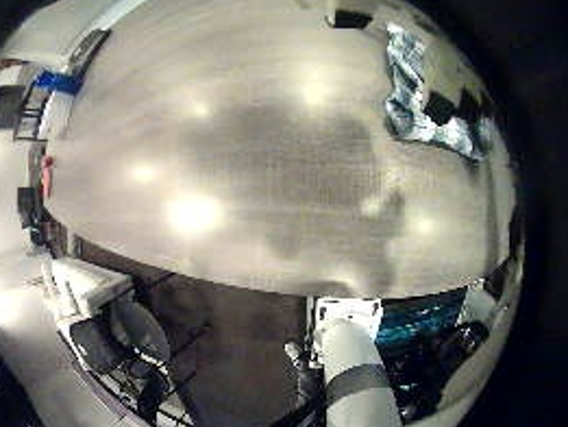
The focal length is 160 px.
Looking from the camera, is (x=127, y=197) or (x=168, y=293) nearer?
(x=127, y=197)

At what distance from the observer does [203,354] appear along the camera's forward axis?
1.040 m

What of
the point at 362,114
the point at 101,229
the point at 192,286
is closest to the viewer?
the point at 362,114

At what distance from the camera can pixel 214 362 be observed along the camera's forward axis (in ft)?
3.419

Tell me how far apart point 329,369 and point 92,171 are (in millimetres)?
613

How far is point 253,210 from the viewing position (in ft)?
0.634

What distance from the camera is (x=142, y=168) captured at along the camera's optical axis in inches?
7.73

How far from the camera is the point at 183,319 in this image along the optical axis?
1024 mm

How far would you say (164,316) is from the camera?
1.033 m

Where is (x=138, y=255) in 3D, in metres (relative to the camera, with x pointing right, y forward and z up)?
(-0.253, 0.205, -0.072)

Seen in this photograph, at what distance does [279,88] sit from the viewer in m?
0.185

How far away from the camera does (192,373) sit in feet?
3.093

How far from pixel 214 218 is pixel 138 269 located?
1.475 metres

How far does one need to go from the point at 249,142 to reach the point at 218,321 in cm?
129.6

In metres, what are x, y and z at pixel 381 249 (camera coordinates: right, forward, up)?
(0.121, 0.189, -0.040)

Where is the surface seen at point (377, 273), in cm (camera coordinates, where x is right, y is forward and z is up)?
(12.1, 19.1, -7.0)

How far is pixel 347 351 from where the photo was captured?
18.8cm

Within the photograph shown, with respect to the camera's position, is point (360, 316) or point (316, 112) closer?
point (316, 112)

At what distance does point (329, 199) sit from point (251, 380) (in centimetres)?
180.4

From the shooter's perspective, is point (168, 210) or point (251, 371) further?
point (251, 371)

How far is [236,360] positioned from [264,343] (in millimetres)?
384

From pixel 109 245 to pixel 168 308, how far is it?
4.201ft

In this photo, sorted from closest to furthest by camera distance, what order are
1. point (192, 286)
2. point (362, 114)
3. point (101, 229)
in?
1. point (362, 114)
2. point (101, 229)
3. point (192, 286)
